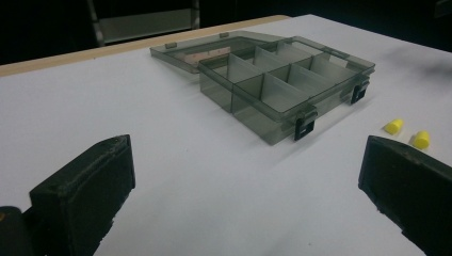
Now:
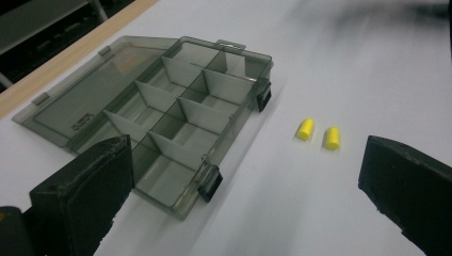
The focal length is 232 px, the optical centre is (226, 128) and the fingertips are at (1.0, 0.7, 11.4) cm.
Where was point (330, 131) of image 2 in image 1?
[419, 133]
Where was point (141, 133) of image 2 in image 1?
[258, 72]
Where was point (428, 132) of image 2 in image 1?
out of view
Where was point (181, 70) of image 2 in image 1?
[293, 52]
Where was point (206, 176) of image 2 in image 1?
[307, 113]
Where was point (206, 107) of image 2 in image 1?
[314, 73]
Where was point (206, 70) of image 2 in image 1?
[316, 56]
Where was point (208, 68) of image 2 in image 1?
[317, 56]
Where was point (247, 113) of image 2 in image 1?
[339, 101]
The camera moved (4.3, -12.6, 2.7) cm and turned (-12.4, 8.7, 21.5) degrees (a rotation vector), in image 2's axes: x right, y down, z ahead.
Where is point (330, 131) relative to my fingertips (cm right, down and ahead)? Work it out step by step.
Match in image 1: (419, 133)
Lens distortion: small
With the camera's turn undone = (419, 133) rotated by (12.4, -8.7, -21.5) degrees = (354, 24)
Parallax in y = 24 - 131 = -107 px
Pixels from centre = 24 - 128 = -104 px
Depth = (focal length × move down - pixels from centre × move ahead) / parallax = (232 × (-12.6) - (-104) × 2.7) / (-107) = (-2923.2 - (-280.8)) / (-107) = -2642.4 / (-107) = 24.7 cm
Right of the camera = (x - centre x) × depth / focal length = (330 - 226) × 24.7 / 232 = 11.1 cm
Down from the camera = (y - centre y) × depth / focal length = (131 - 128) × 24.7 / 232 = 0.3 cm
From the fingertips = (right, down, depth) - fingertips = (11.1, 0.3, 24.7) - (1.0, 0.7, 11.4) = (10.1, -0.4, 13.3) cm
Would the fingertips close on that exact spot? no
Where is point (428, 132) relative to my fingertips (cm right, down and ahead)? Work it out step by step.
Match in image 1: out of view, so can't triangulate
Depth ≈ 23.9 cm
Right of the camera ≈ 21.0 cm
Down from the camera ≈ 0.5 cm
From the fingertips = (right, down, depth) - fingertips = (21.0, 0.5, 23.9) - (1.0, 0.7, 11.4) = (20.0, -0.2, 12.5) cm
Would the fingertips close on that exact spot? no
